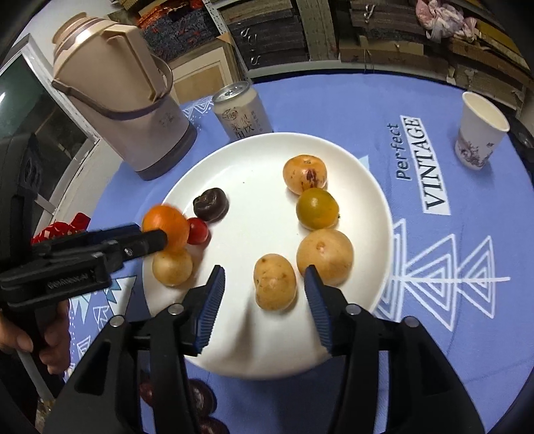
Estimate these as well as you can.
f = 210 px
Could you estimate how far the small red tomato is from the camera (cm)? 20.6 centimetres
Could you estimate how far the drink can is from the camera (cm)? 23.0 centimetres
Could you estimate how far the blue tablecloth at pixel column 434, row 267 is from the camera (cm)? 13.6 centimetres
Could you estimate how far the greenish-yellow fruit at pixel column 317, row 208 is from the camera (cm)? 16.4 centimetres
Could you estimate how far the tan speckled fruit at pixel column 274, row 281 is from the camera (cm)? 13.8 centimetres
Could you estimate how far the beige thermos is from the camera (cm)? 21.0 centimetres
